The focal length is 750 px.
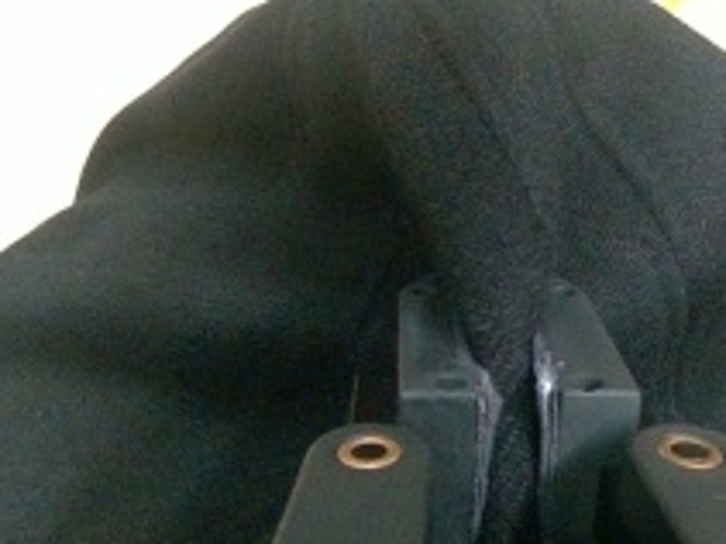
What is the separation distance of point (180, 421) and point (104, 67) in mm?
225

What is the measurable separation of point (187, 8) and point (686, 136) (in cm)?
24.0

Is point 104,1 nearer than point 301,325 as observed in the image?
No

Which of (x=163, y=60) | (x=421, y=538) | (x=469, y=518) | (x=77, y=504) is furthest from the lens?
(x=163, y=60)

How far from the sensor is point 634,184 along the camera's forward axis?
5.33 inches

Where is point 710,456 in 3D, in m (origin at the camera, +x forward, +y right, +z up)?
(0.072, 0.035, -0.019)

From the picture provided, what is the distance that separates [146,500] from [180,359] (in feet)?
0.083

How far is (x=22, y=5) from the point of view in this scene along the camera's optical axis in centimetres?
32.7

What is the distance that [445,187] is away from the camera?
10.0cm

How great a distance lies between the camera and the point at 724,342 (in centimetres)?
13.1

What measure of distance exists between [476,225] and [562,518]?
3.8 cm

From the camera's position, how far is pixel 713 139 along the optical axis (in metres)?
0.144

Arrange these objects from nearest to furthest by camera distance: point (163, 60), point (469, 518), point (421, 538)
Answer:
point (421, 538), point (469, 518), point (163, 60)

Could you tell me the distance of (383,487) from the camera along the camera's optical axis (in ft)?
0.225

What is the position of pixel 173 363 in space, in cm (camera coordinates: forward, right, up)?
(13.5, -3.3, -1.6)

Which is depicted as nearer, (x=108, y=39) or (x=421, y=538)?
(x=421, y=538)

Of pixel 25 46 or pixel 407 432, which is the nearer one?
pixel 407 432

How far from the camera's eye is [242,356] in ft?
0.442

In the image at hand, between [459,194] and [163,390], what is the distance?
0.067 metres

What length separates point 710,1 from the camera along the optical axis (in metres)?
0.306

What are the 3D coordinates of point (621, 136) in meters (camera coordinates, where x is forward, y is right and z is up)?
(0.139, 0.049, 0.026)

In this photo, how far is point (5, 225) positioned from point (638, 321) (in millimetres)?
250

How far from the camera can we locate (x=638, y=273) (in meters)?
0.127
